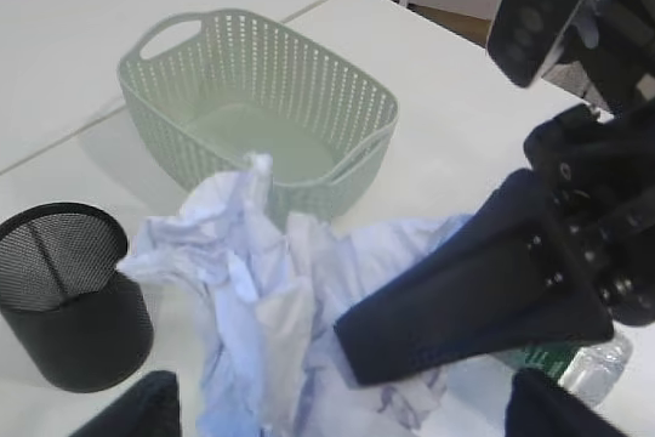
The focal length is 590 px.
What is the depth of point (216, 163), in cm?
43.7
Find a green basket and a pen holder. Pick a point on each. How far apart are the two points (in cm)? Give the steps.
Green basket: pixel (258, 117), depth ≈ 58.7 cm
Pen holder: pixel (58, 293), depth ≈ 42.4 cm
Difference across the image ≈ 20.2 cm
Depth difference = 58.7 − 42.4 = 16.3 cm
Total distance = √(difference across the image² + depth difference²) = √(20.2² + 16.3²) = 26.0 cm
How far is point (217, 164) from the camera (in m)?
0.437
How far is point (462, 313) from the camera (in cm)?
17.5
